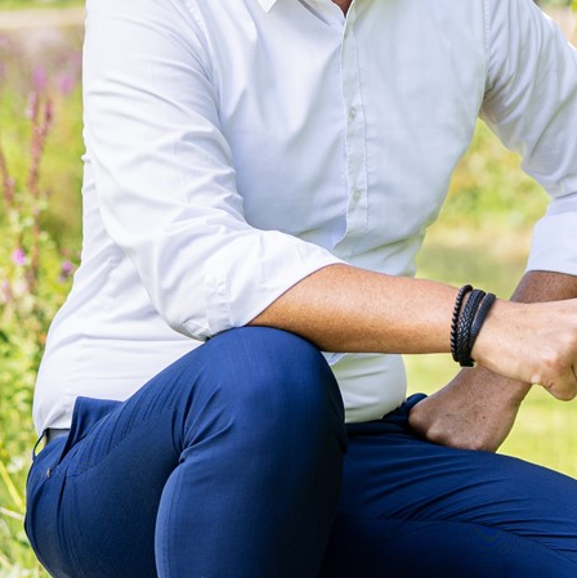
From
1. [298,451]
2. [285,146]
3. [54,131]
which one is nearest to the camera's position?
[298,451]

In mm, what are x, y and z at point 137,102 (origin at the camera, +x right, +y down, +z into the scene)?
(-184, -228, 2305)

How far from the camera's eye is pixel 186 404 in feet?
6.89

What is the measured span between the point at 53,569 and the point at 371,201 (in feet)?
2.06

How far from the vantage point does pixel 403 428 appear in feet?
8.39

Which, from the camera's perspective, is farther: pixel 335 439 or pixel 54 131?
pixel 54 131

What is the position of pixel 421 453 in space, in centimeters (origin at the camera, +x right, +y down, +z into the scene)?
(17, 21, 242)

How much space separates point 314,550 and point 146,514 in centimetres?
22

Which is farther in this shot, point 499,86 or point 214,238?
point 499,86

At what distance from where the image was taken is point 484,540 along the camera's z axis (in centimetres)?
228

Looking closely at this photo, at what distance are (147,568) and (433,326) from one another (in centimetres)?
44

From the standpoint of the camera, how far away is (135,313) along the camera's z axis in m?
2.42

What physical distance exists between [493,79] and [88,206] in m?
0.60

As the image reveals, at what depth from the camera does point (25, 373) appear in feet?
12.0

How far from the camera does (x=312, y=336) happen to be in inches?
86.2

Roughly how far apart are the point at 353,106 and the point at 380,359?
0.34 meters

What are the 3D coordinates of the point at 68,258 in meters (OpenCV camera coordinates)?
(-0.48, -0.07, 4.17)

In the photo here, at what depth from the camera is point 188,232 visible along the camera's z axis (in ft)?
7.24

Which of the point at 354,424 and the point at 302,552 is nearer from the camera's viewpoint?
the point at 302,552

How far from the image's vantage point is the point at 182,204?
2.24m

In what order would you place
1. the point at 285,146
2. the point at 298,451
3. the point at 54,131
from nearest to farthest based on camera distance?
the point at 298,451 → the point at 285,146 → the point at 54,131

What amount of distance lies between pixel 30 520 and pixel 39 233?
1.64m

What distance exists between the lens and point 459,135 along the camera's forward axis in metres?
2.57
